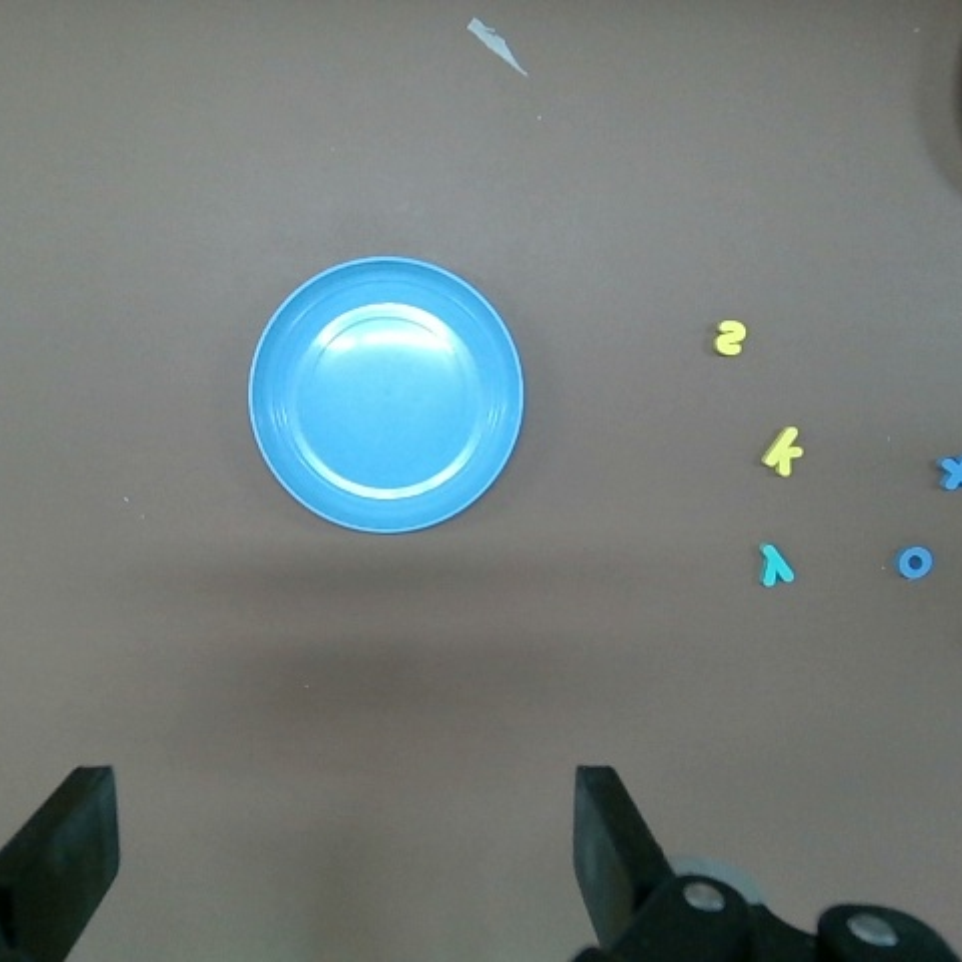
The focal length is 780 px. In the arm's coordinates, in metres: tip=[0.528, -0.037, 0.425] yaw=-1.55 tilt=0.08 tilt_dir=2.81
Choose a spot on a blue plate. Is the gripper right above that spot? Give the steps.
Blue plate: at (383, 381)
Spot straight below the gripper: (400, 479)
Error right in the image: about -0.011 m
Error up in the image: about 0.072 m
Image right, in the arm's axes = (cos(yaw), sin(yaw)) = (cos(-1.55), sin(-1.55)) = (0.021, -1.000)
Image up, in the arm's axes = (-sin(yaw), cos(yaw)) = (1.000, 0.021)
Move = error right * image right + error up * image up = -0.011 * (0.021, -1.000) + 0.072 * (1.000, 0.021) = (0.072, 0.013) m
New position = tip + move = (0.528, -0.037) + (0.072, 0.013) = (0.600, -0.024) m
Distance to move = sqrt(0.072^2 + 0.013^2) = 0.073 m
Lined up (within 0.02 m)? 0.073 >= 0.02, so no
